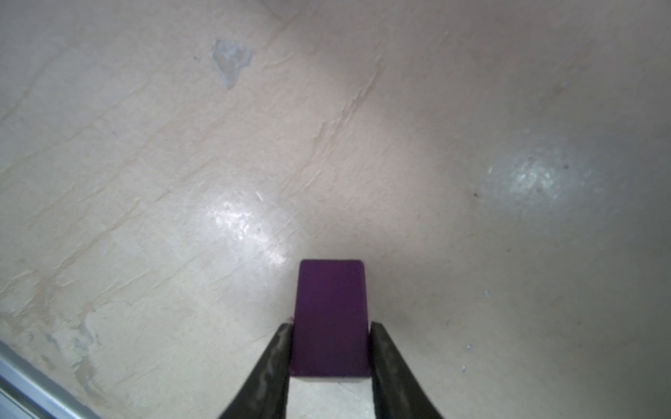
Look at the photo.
the purple block grip opening:
2.9 centimeters
